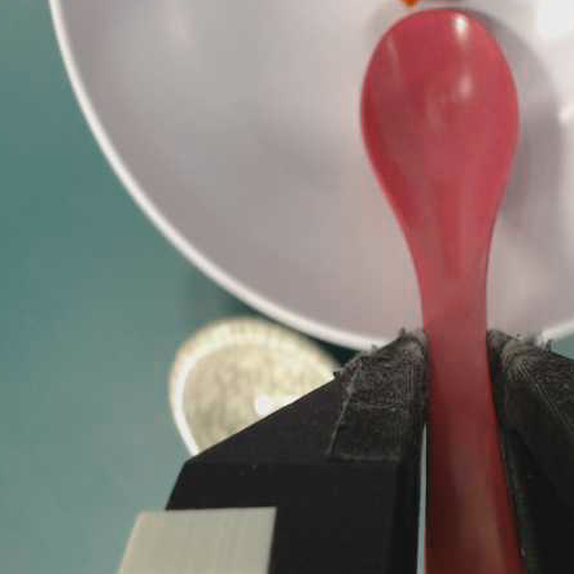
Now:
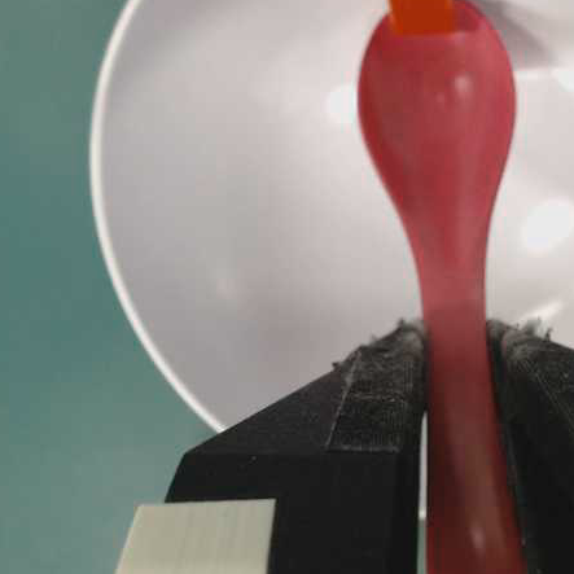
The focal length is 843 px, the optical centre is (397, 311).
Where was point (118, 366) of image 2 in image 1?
[98, 209]
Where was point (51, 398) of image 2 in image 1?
[31, 246]
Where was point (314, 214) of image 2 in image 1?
[295, 18]
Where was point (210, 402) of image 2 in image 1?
[180, 221]
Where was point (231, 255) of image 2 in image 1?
[201, 61]
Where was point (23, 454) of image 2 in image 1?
[8, 307]
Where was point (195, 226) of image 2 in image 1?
[157, 23]
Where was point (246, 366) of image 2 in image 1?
[221, 184]
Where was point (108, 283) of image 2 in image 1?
[81, 115]
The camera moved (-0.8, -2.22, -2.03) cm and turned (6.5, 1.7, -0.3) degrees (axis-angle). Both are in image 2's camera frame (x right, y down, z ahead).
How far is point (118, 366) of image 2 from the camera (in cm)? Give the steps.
Match in image 1: (98, 209)
Lens distortion: small
Without the rotation = (98, 209) rotated by (-6.5, -1.7, 0.3) degrees = (72, 303)
Shift in y = 303 - 366 = -63 px
Pixels from centre = 303 - 311 = -8 px
Depth = (focal length × move down - pixels from centre × move ahead) / shift = (843 × (-2.22) - (-8) × (-2.03)) / (-63) = (-1871.46 - 16.24) / (-63) = -1887.7 / (-63) = 30.0 cm
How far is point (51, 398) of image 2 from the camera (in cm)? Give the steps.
Match in image 1: (31, 246)
Lens distortion: small
Without the rotation = (31, 246) rotated by (-6.5, -1.7, 0.3) degrees = (2, 340)
Shift in y = 340 - 398 = -58 px
Pixels from centre = 340 - 311 = 29 px
Depth = (focal length × move down - pixels from centre × move ahead) / shift = (843 × (-2.22) - 29 × (-2.03)) / (-58) = (-1871.46 - (-58.87)) / (-58) = -1812.59 / (-58) = 31.3 cm
